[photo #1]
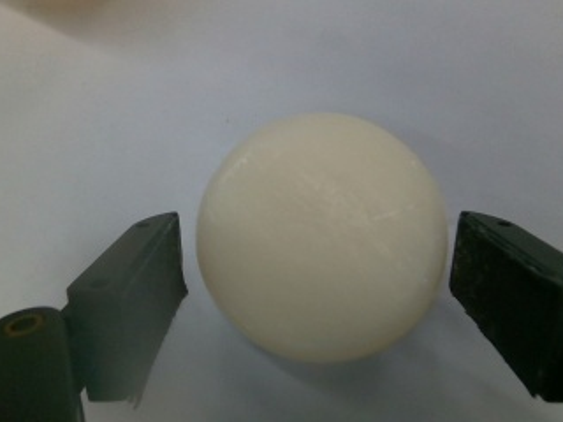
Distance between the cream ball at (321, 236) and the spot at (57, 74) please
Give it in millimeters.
147
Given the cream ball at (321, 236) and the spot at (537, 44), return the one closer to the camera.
cream ball at (321, 236)
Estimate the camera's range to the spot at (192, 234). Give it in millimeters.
140
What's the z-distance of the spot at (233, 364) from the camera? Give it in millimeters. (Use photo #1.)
128
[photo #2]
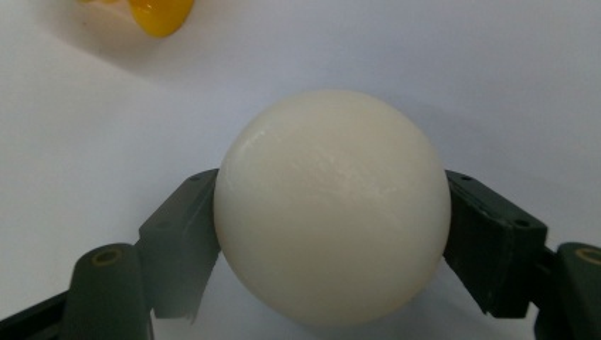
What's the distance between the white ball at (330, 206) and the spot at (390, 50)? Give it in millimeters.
107
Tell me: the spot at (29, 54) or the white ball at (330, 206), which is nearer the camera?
white ball at (330, 206)
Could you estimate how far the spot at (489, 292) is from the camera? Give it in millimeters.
71
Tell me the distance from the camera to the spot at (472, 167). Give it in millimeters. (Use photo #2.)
130
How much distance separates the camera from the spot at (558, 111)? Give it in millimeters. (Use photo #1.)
133
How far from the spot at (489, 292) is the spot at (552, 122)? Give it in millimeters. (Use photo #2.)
98
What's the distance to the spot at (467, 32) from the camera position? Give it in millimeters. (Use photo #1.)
143
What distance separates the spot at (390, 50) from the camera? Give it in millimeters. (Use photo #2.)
148
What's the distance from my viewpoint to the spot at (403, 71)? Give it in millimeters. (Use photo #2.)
144
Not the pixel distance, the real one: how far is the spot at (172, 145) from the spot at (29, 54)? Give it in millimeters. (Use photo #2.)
116
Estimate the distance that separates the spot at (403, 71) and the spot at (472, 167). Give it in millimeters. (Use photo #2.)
53
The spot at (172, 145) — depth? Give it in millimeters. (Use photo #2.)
153
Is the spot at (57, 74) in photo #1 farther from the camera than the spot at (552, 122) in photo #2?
Yes.
